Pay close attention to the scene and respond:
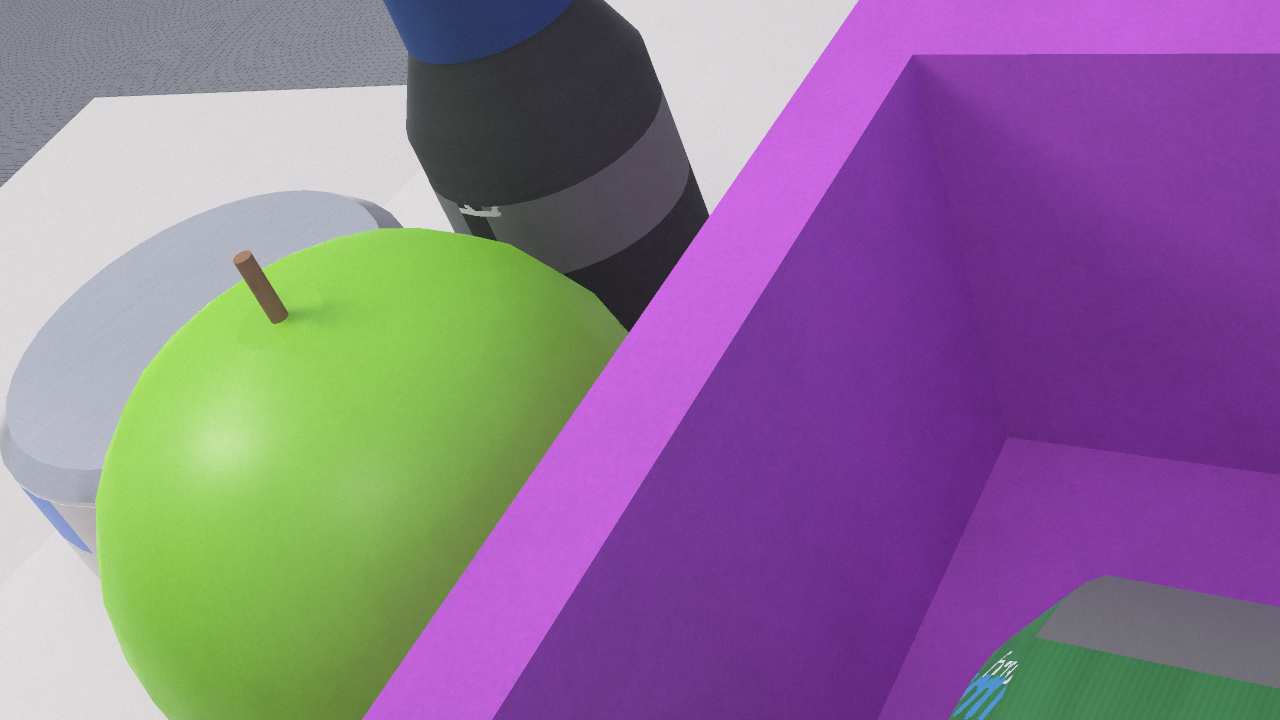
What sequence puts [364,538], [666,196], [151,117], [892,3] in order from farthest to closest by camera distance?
[151,117] → [666,196] → [892,3] → [364,538]

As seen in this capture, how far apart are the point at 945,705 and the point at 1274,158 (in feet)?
0.275

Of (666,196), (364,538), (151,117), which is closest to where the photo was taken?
(364,538)

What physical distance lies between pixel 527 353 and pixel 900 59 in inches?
2.43

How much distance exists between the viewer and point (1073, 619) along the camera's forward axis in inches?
5.20

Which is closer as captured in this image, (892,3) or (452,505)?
(452,505)

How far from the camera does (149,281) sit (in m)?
0.306

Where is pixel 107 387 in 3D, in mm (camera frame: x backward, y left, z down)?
(-282, 97, 5)

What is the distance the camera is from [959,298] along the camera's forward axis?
0.223 m

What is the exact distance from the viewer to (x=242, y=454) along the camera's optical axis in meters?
0.187

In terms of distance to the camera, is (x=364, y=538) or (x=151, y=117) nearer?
(x=364, y=538)

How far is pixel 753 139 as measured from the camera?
339 millimetres

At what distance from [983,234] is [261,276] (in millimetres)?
99

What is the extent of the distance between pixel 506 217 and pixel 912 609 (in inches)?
3.53

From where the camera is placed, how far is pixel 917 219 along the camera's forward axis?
0.683 feet

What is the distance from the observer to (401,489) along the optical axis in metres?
0.183

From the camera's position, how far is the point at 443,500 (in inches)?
7.23

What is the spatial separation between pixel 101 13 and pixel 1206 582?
7.922 feet

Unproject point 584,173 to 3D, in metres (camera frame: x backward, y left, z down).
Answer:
(-0.247, 0.009, -0.030)

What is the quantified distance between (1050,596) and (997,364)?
3.6 centimetres

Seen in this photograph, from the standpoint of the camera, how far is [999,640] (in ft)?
0.715

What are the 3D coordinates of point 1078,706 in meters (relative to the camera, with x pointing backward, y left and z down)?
(-0.122, -0.035, 0.027)

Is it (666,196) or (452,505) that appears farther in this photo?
(666,196)
